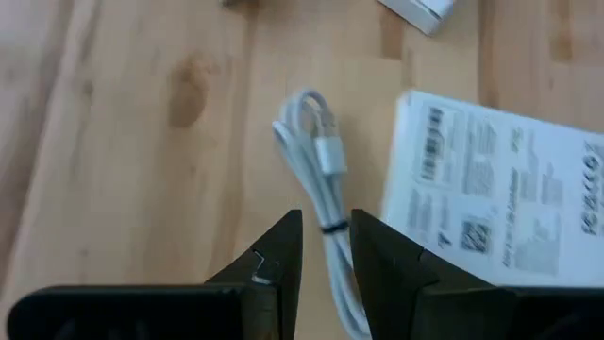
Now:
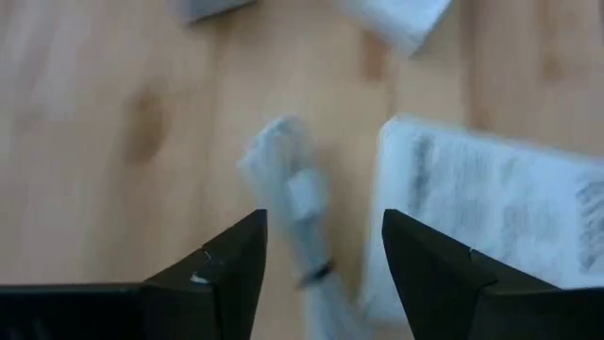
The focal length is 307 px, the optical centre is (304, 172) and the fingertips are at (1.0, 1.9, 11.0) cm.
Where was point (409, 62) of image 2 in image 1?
[426, 41]
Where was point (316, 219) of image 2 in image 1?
[337, 177]
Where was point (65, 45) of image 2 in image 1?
[119, 23]
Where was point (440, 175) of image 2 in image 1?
[452, 140]
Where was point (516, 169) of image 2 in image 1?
[523, 138]
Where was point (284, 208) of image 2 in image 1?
[308, 168]
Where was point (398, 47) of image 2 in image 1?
[417, 27]
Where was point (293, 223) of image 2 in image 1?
[317, 178]
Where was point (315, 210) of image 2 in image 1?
[336, 170]
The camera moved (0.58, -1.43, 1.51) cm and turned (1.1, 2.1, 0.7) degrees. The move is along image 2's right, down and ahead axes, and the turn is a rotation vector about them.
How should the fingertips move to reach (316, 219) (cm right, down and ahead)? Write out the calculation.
Match in image 1: (337, 177)
Lens distortion: small
Without the rotation = (337, 177) rotated by (-1.1, -2.1, -0.7) degrees = (326, 183)
Parallax in y = 183 - 219 = -36 px
Pixels from centre = 183 - 172 = 11 px
Depth = (focal length * move down - pixels from centre * move ahead) / parallax = (307 * (-1.43) - 11 * 1.51) / (-36) = (-439.01 - 16.61) / (-36) = -455.62 / (-36) = 12.7 cm
Right of the camera = (x - centre x) * depth / focal length = (316 - 304) * 12.7 / 307 = 0.5 cm
Down from the camera = (y - centre y) * depth / focal length = (219 - 172) * 12.7 / 307 = 1.9 cm
From the fingertips = (right, down, depth) - fingertips = (0.5, 1.9, 12.7) - (1.0, 1.9, 11.0) = (-0.5, 0.0, 1.7) cm
Between the fingers? no
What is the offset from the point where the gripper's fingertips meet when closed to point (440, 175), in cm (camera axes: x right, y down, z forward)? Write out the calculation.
Match in image 1: (452, 140)
Lens distortion: small
Without the rotation = (452, 140) rotated by (-1.1, -2.1, -0.7) degrees = (438, 145)
Parallax in y = 145 - 175 = -30 px
Pixels from centre = 145 - 172 = -27 px
Depth = (focal length * move down - pixels from centre * move ahead) / parallax = (307 * (-1.43) - (-27) * 1.51) / (-30) = (-439.01 - (-40.77)) / (-30) = -398.24 / (-30) = 13.3 cm
Right of the camera = (x - centre x) * depth / focal length = (440 - 304) * 13.3 / 307 = 5.9 cm
Down from the camera = (y - centre y) * depth / focal length = (175 - 172) * 13.3 / 307 = 0.1 cm
From the fingertips = (right, down, depth) - fingertips = (5.9, 0.1, 13.3) - (1.0, 1.9, 11.0) = (4.9, -1.8, 2.3) cm
Between the fingers? no
